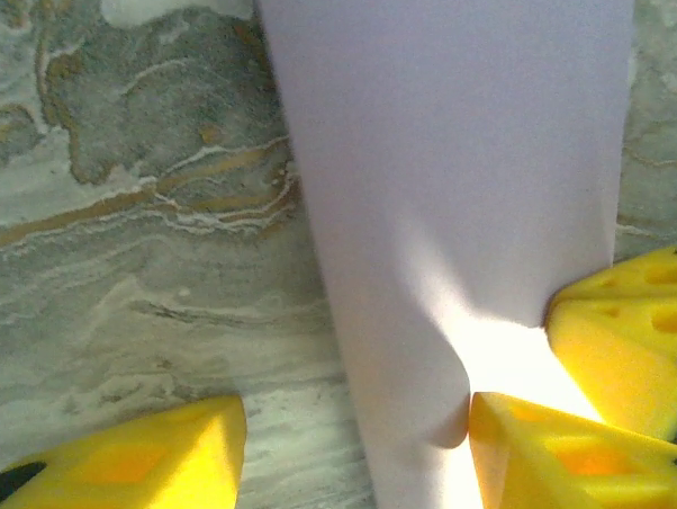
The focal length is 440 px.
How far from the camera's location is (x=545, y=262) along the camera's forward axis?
116 mm

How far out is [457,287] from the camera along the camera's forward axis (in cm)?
10.5

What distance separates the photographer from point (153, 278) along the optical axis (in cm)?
7.8

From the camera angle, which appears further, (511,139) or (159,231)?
(511,139)

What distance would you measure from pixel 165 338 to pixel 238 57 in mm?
51

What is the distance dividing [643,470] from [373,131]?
0.068m

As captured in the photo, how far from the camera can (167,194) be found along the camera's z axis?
0.243 ft

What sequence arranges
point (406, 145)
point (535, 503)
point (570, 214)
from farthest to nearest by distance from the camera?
point (570, 214)
point (406, 145)
point (535, 503)

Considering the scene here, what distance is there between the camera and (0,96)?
2.41 inches

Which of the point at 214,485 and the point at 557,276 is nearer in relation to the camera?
the point at 214,485

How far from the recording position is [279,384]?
0.096 meters

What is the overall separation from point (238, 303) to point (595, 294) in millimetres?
91

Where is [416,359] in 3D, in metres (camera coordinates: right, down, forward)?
(0.019, 0.025, 0.107)

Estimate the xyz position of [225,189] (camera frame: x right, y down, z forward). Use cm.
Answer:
(-2.0, -1.1, 7.8)

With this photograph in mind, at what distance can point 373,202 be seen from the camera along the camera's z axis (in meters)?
0.089

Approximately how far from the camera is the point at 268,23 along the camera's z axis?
0.071 meters

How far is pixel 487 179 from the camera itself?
0.099 meters

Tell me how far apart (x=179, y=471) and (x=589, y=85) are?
0.116 meters

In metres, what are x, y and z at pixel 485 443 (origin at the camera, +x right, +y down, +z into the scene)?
(0.028, 0.036, 0.083)

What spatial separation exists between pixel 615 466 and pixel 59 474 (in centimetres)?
8.2

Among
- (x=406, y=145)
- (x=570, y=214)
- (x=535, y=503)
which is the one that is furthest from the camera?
(x=570, y=214)

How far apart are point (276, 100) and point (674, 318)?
10.2 centimetres

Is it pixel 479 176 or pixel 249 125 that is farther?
pixel 479 176
